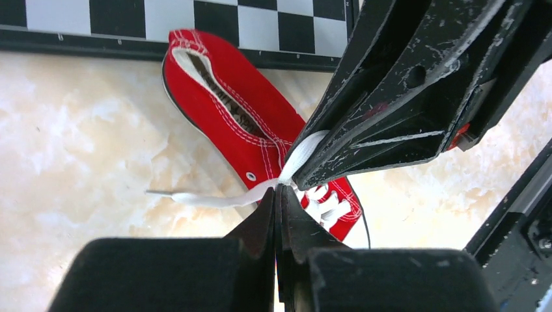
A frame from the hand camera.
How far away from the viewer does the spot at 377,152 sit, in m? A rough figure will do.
0.16

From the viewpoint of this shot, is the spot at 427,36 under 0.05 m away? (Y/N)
N.

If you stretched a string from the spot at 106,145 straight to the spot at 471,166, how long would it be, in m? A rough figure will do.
0.41

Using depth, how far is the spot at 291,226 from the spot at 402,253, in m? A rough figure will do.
0.06

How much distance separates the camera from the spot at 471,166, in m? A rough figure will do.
0.36

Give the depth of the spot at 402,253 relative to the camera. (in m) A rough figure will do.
0.03

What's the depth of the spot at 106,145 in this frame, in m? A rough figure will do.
0.22

